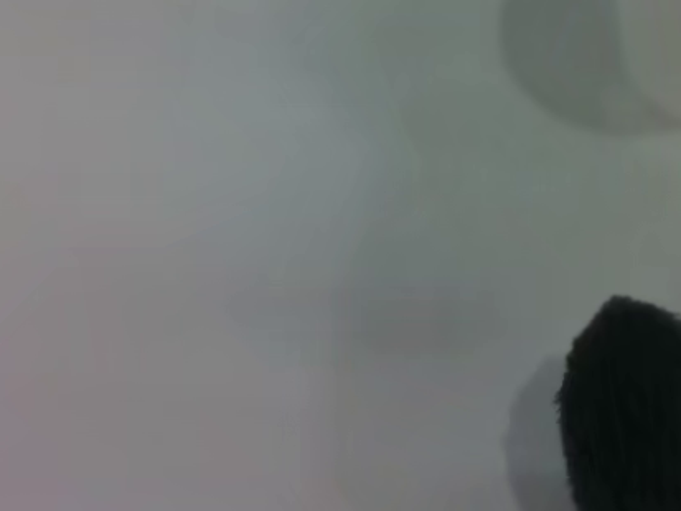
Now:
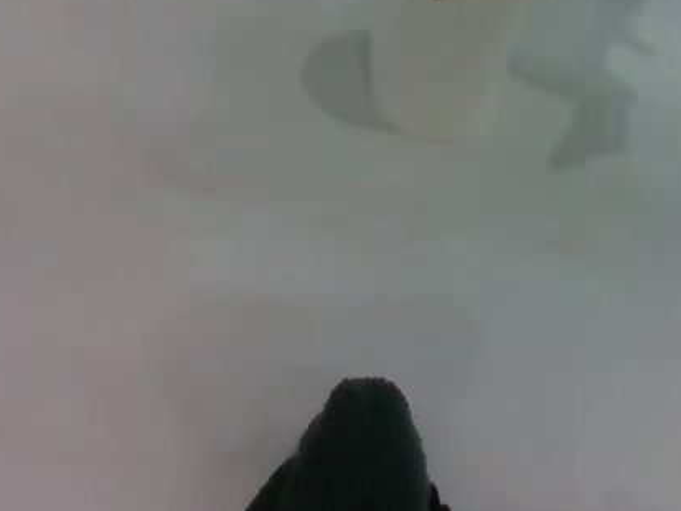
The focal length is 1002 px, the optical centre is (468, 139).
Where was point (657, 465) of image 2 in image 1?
out of view
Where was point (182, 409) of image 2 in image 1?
out of view
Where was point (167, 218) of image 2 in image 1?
[396, 427]
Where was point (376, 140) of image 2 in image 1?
[659, 159]
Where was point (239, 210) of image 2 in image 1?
[500, 375]
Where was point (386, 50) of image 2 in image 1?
[656, 29]
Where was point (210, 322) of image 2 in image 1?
out of view
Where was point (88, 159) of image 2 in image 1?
[240, 340]
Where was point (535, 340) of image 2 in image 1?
out of view
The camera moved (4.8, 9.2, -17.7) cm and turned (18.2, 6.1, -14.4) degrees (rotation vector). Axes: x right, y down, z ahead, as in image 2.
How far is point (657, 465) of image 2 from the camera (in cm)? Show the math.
Match in image 1: out of view, so can't triangulate
Depth by eye ≈ 32.3 cm
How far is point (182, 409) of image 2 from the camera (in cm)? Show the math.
Match in image 1: out of view, so can't triangulate
Depth by eye ≈ 30.9 cm
